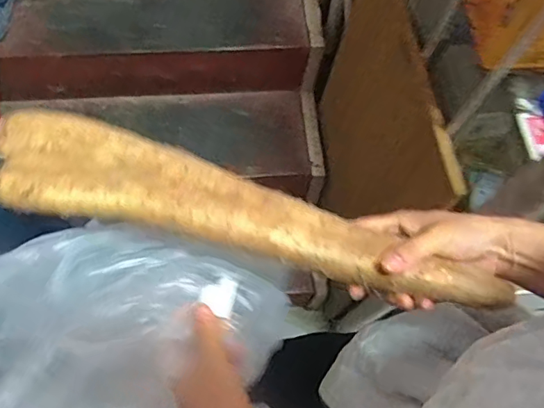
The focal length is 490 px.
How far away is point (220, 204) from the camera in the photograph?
405 millimetres

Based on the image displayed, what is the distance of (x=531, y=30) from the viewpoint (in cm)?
54.8

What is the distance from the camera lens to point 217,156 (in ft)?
4.096

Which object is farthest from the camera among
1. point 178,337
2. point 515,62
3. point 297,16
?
point 297,16

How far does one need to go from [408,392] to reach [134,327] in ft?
0.769

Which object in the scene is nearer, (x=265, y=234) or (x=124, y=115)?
(x=265, y=234)

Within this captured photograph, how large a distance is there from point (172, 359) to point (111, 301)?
0.075 metres

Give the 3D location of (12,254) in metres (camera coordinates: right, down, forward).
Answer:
(-0.220, 0.043, 0.402)

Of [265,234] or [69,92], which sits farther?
[69,92]

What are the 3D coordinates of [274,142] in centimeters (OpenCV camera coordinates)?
(0.2, -15.0, 121.2)

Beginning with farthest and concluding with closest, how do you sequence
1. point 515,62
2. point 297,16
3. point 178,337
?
point 297,16 → point 515,62 → point 178,337

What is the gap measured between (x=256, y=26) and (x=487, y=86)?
25.72 inches

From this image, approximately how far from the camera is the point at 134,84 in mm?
1187

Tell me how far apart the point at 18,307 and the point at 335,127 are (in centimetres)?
85.4

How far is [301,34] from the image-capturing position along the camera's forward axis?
3.708 ft

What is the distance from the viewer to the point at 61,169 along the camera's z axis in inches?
16.48

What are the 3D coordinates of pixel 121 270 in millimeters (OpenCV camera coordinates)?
(-134, 59, 428)

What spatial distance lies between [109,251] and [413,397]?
0.957 feet

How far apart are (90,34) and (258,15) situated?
0.377 metres

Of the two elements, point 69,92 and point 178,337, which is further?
point 69,92

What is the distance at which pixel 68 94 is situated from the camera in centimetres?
116.6

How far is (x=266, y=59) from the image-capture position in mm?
1126

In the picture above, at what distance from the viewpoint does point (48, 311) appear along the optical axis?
0.375 m
